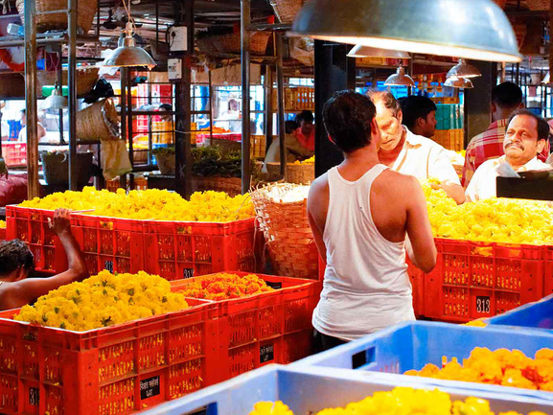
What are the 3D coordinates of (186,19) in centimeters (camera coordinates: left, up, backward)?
(110, 229, -1025)

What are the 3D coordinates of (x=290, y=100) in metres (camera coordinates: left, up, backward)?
(-0.23, 1.68, -13.18)

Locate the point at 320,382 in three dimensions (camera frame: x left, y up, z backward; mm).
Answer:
(-129, -514, -2472)

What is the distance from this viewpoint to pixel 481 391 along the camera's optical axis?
7.56ft

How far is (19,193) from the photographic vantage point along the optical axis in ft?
29.0

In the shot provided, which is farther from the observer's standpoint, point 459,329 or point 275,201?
point 275,201

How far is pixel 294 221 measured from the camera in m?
5.36

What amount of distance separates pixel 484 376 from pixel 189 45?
805cm

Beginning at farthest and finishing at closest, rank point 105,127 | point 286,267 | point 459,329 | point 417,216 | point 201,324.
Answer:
point 105,127
point 286,267
point 201,324
point 417,216
point 459,329

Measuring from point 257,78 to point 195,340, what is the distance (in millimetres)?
8962

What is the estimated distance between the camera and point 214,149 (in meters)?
12.2

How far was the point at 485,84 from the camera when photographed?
12.6 m

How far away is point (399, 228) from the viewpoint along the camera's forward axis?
3.76 meters

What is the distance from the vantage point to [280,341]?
17.0ft

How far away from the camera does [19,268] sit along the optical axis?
5.26 metres

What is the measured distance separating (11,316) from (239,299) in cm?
124

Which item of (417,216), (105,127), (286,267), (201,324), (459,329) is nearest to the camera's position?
(459,329)

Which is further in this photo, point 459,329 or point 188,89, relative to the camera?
point 188,89

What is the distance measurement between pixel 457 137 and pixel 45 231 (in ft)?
30.1

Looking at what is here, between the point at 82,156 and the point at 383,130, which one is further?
the point at 82,156

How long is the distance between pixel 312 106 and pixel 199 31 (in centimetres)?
212

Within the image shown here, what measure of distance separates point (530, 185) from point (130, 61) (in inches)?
183

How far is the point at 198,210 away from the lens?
5979 mm
